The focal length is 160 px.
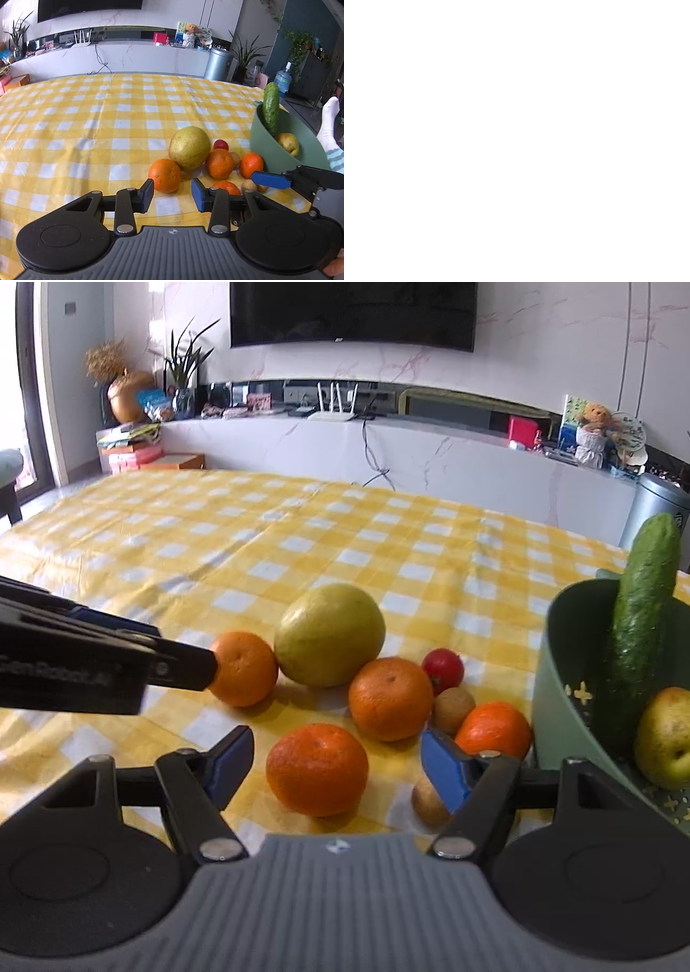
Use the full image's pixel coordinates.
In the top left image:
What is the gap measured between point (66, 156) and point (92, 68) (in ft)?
5.10

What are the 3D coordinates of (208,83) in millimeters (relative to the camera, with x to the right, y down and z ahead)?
(128, -211, 532)

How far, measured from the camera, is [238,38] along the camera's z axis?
5.462ft

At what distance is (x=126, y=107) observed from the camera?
346mm

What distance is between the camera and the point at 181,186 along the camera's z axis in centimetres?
22.7

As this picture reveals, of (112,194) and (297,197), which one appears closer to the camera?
(112,194)

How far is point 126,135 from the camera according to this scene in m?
0.28

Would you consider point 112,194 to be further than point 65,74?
No

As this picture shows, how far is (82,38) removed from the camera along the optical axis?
1271 millimetres

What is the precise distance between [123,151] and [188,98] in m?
0.25

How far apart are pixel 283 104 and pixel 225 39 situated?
117.9cm

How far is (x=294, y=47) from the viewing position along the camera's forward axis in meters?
1.68

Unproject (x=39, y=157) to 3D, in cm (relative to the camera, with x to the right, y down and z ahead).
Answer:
(-23.2, 2.3, 20.7)

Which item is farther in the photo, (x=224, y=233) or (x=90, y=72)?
(x=90, y=72)

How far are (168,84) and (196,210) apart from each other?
1.257 feet

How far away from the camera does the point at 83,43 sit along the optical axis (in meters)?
1.27

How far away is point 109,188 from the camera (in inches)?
8.00
